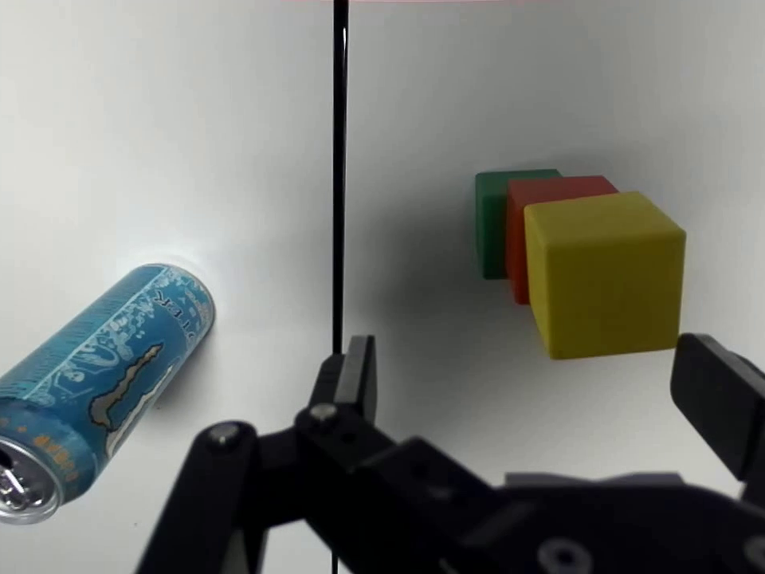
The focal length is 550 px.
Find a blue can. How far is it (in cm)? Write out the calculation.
Location: (87, 383)
Endpoints: (36, 349), (126, 439)
Size in pixels = sqrt((126 - 36)**2 + (439 - 349)**2) = 127 px
True size ~ 6.3 cm
Depth = focal length * true size / size in pixels = 550 * 6.3 / 127 = 27.3 cm
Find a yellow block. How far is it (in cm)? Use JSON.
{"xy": [606, 278], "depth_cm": 19.8}
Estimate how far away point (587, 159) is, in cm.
32.6
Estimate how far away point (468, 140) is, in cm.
32.4
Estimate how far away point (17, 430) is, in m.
0.232
